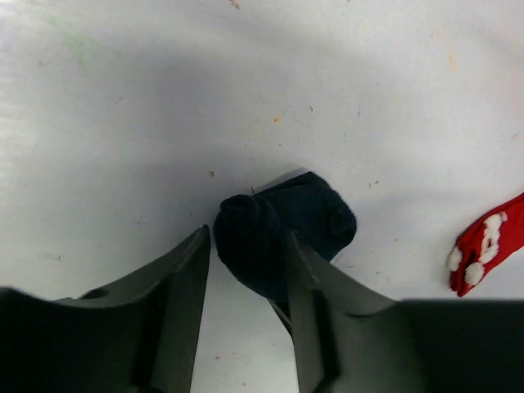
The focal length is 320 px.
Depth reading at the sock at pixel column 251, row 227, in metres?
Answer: About 0.152 metres
